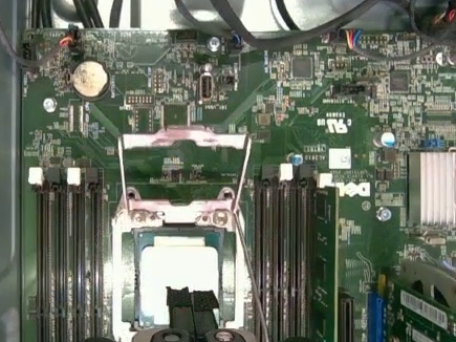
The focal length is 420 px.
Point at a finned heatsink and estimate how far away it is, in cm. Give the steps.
Position in the image: (452, 185)
Endpoints: (450, 152), (452, 224)
Apparent size = sqrt((452 - 450)**2 + (224 - 152)**2) = 72 px
Physical size ~ 4.2 cm
Depth = focal length * physical size / apparent size = 420 * 4.2 / 72 = 24.5 cm
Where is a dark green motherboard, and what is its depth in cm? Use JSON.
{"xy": [359, 143], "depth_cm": 24.4}
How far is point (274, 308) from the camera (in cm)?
24.1
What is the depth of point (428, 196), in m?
0.23
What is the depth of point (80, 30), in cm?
24.0
